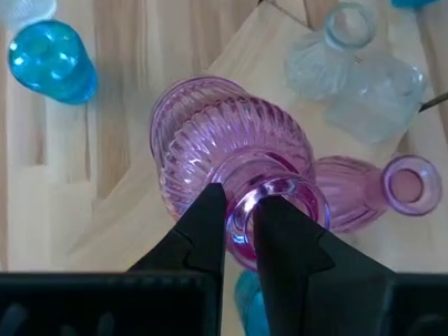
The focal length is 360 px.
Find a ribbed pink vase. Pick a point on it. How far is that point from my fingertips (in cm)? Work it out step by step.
Where the fingertips would meet: at (242, 202), depth ≈ 11.0 cm
Ribbed pink vase: at (227, 141), depth ≈ 12.5 cm
Ahead = object depth - fingertip depth = 12.5 - 11.0 = 1.5 cm
Right of the fingertips ≈ -0.4 cm
Down from the fingertips ≈ -1.8 cm
Total distance = √(ahead² + right² + down²) = √(1.5² + (-0.4)² + (-1.8)²) = 2.4 cm
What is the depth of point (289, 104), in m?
0.362
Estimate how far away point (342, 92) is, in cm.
32.3
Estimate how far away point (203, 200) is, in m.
0.092
